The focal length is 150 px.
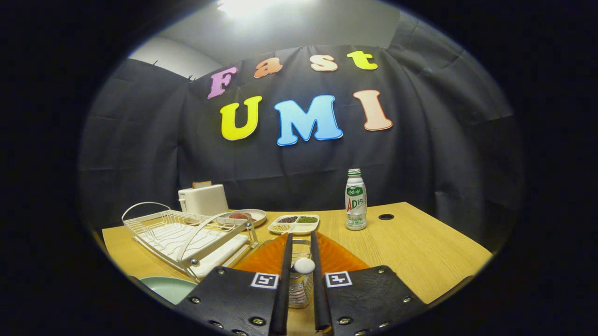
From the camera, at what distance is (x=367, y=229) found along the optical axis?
1.243ft

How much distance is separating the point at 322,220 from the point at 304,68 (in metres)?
0.979

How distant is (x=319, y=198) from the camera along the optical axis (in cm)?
74.2

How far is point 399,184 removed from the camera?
0.663 m

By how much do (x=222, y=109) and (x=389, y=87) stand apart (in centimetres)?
105.7

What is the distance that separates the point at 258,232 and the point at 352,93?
87.4cm

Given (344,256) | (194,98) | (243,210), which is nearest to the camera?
(344,256)

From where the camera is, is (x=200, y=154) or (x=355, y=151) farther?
(x=200, y=154)

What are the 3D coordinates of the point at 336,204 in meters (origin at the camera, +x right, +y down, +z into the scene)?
(0.160, 0.171, 0.725)

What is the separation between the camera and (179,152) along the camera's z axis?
2.719ft

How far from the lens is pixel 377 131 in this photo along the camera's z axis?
68.5 centimetres

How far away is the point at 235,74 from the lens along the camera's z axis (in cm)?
81.0

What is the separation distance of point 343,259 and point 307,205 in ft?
2.222

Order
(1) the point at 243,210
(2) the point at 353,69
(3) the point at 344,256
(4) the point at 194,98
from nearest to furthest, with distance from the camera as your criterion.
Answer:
(3) the point at 344,256, (1) the point at 243,210, (2) the point at 353,69, (4) the point at 194,98

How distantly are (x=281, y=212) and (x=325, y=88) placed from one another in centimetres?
78.0

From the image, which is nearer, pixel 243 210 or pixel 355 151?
pixel 243 210

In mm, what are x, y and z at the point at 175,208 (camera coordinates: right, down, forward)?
(-897, 279, 764)

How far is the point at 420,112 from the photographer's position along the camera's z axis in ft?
1.939

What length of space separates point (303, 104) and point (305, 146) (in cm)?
27.3

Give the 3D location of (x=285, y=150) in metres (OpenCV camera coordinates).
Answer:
(-0.093, -0.136, 0.766)

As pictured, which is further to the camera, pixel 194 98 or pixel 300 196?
pixel 194 98

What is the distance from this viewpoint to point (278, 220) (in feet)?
1.711

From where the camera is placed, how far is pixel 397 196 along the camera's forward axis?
66.4cm
